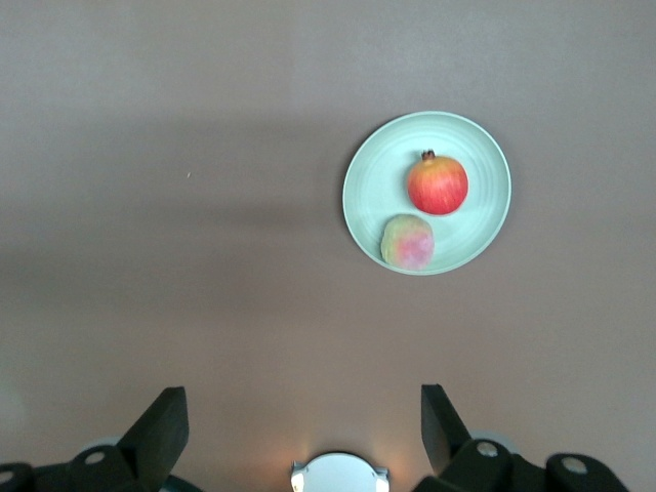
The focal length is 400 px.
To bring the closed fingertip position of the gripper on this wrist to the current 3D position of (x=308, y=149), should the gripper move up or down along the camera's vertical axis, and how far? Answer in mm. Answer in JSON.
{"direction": "up", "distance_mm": 195}

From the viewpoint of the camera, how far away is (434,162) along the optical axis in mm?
486

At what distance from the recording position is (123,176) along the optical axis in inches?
22.66

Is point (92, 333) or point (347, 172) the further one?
point (92, 333)

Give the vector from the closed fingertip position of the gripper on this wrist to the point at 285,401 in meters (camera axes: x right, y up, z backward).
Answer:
(-0.069, -0.213, -0.538)

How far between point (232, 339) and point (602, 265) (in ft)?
1.910

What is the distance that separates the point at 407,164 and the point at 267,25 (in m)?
0.252

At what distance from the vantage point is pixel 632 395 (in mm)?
649

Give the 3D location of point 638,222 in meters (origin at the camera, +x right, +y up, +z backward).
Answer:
(0.430, 0.035, -0.549)

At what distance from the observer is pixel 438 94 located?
50.8 cm

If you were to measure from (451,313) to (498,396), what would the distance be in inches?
7.26

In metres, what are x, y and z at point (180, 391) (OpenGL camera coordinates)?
(-0.055, -0.053, -0.146)

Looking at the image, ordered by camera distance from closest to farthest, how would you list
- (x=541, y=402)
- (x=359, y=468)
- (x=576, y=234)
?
(x=576, y=234), (x=541, y=402), (x=359, y=468)

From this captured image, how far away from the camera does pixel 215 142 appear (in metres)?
0.549

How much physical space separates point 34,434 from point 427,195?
87.1cm

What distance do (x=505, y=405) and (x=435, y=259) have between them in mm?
308

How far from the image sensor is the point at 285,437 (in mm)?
733

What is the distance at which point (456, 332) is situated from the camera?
2.066 feet

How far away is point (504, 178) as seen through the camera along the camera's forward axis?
0.523 m

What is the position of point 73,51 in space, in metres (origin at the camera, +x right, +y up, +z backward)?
(-0.340, 0.259, -0.519)

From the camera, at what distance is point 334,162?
1.800 feet

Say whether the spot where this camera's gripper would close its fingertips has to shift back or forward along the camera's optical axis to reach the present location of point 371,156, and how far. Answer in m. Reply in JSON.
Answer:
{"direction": "forward", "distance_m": 0.366}

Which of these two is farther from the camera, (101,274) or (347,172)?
(101,274)

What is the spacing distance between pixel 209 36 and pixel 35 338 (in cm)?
59.3

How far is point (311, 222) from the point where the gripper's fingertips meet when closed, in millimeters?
430

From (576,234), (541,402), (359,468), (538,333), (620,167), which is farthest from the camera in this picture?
(359,468)

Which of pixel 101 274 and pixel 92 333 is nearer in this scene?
pixel 101 274
